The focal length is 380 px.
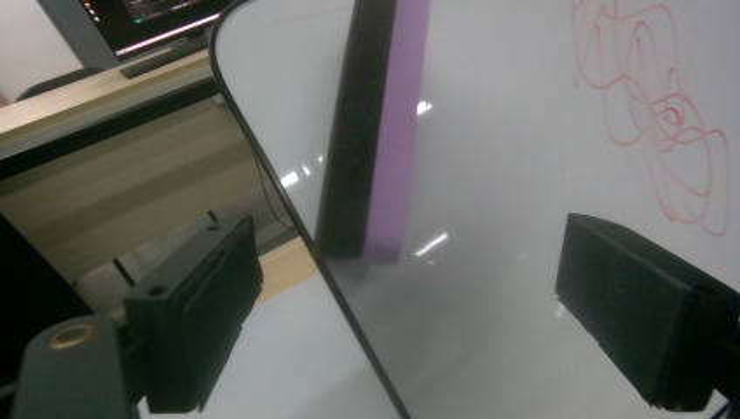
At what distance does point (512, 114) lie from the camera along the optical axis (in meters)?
0.200

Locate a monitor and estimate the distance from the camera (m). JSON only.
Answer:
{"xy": [159, 20], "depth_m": 1.411}

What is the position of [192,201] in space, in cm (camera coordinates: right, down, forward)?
(-60.0, -2.8, 127.7)

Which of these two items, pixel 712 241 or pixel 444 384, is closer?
pixel 444 384

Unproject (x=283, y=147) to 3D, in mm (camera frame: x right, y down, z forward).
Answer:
(-40, -29, 174)

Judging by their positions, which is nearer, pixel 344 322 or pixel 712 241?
pixel 712 241

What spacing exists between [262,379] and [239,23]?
258mm

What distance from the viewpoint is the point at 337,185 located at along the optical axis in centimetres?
12.6

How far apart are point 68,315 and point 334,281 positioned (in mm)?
1243

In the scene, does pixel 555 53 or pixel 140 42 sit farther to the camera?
pixel 140 42

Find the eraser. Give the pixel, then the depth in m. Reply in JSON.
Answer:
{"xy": [376, 131], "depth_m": 0.127}

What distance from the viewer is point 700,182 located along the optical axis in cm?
21.8

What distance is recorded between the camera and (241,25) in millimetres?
178

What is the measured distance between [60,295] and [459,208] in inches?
48.99

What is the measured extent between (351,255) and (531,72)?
153 mm

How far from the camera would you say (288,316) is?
0.346 metres

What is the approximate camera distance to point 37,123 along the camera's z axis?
105.3 cm

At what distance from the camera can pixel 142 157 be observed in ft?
3.759

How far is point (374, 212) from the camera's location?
123 mm
